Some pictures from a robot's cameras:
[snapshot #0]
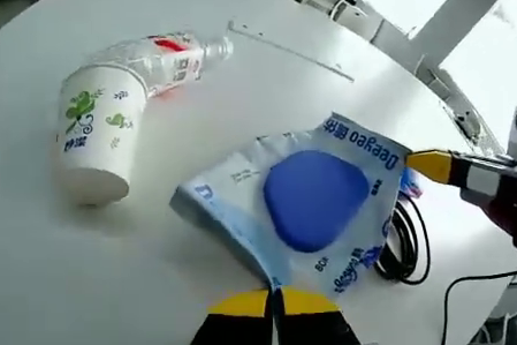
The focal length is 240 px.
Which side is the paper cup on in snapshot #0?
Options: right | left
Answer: left
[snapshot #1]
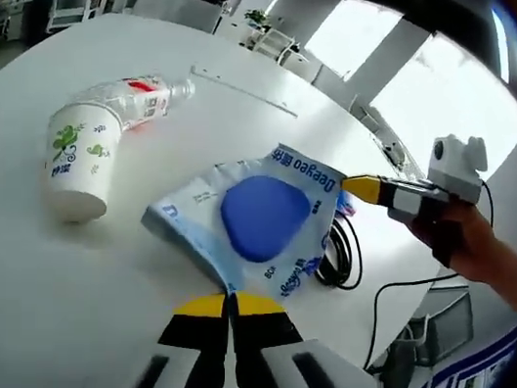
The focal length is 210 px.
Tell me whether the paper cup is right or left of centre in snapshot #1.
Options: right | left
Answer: left
